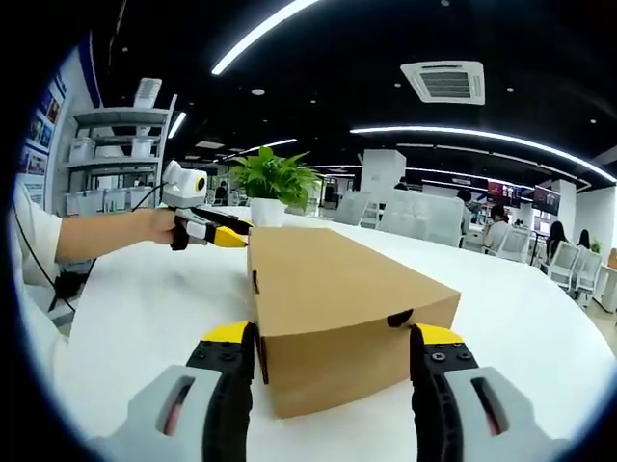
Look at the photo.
The spot at pixel (462, 179) and the spot at pixel (387, 380): which of them is farther from the lens?
=> spot at pixel (462, 179)
Need to know the nearer one: the spot at pixel (468, 106) or the spot at pixel (391, 165).
=> spot at pixel (468, 106)
The spot at pixel (317, 101) and the spot at pixel (418, 236): which one is nearer to the camera?
=> spot at pixel (418, 236)
How far into the scene is the spot at pixel (470, 112), counting from the camera (meters)? Digits only.
=> 2.09
What is the Euclidean distance between the spot at pixel (317, 101) and the spot at pixel (462, 179) (meters)? Digits only.
=> 4.31
Measure the spot at pixel (470, 112) to the spot at pixel (391, 165), straight line. Give it in meters. Digits only.
=> 2.73
